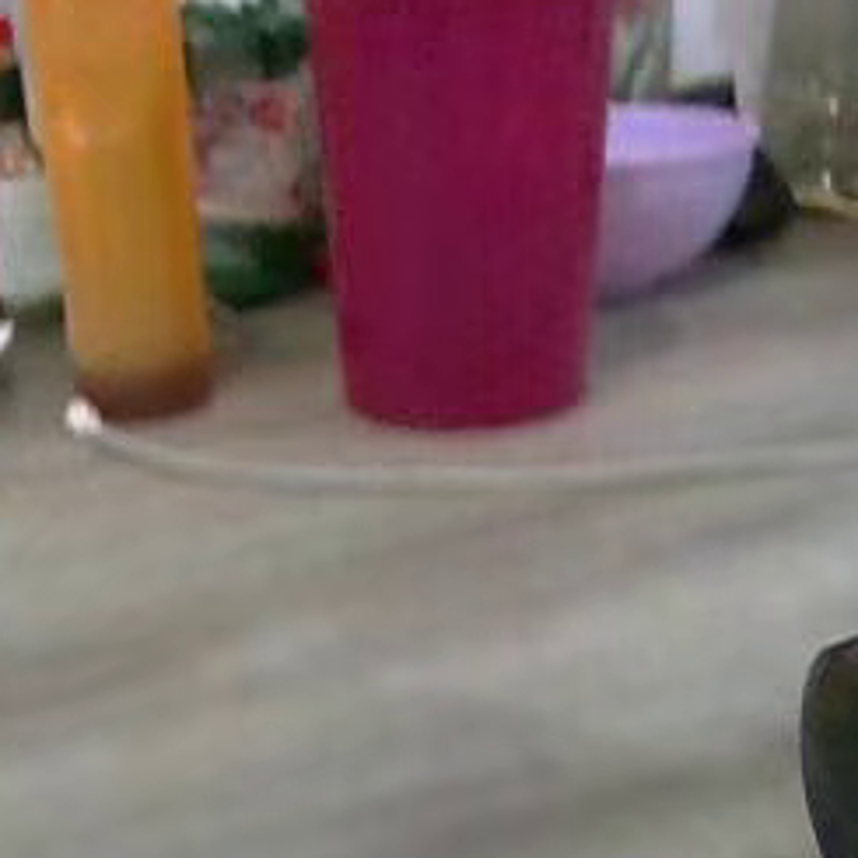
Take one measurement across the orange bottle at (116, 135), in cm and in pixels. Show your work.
Actual size: about 4.8 cm
Endpoints: (40, 142), (190, 129)
Size in the image = sqrt((190 - 40)^2 + (142 - 129)^2) = 151 px
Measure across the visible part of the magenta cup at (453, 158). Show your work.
Actual size: about 8.4 cm
Endpoints: (326, 164), (602, 153)
Size in the image = sqrt((602 - 326)^2 + (164 - 153)^2) = 276 px
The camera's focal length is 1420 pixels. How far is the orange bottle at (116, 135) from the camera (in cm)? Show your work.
Depth = focal length * actual size / size in the image = 1420 * 4.8 / 151 = 45.1 cm
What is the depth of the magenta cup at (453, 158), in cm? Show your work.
Depth = focal length * actual size / size in the image = 1420 * 8.4 / 276 = 43.2 cm
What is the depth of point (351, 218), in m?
0.439
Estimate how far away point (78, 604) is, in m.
0.366
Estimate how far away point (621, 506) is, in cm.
39.1
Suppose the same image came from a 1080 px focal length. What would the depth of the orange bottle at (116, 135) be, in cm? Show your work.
Depth = focal length * actual size / size in the image = 1080 * 4.8 / 151 = 34.3 cm
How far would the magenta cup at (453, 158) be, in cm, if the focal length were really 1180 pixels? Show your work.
Depth = focal length * actual size / size in the image = 1180 * 8.4 / 276 = 35.9 cm
